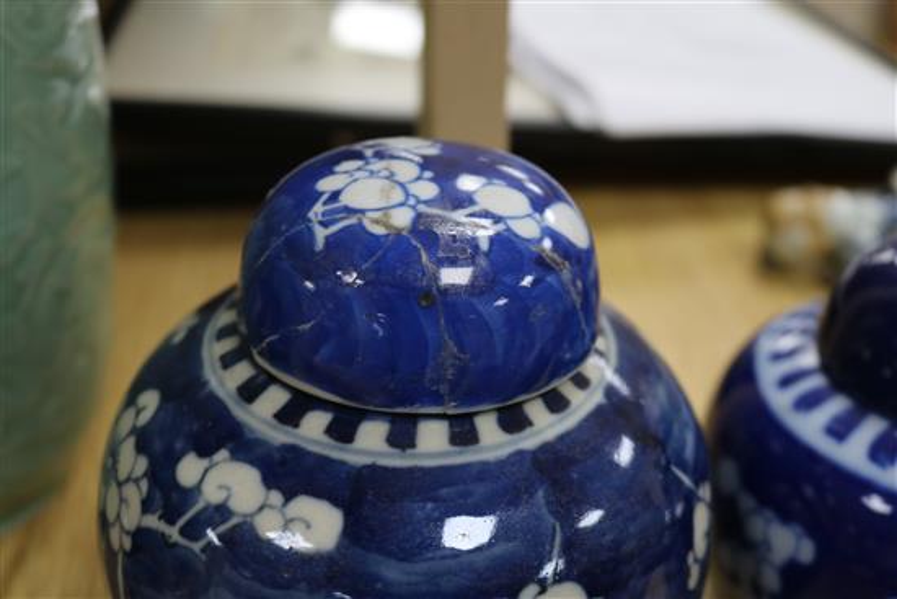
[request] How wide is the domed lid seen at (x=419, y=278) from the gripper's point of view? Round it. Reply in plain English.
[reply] Side to side, the width of the domed lid seen at (x=419, y=278) is about 0.09 m.
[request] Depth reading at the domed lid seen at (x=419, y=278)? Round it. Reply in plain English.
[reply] From where the picture was taken, the domed lid seen at (x=419, y=278) is about 0.42 m away.
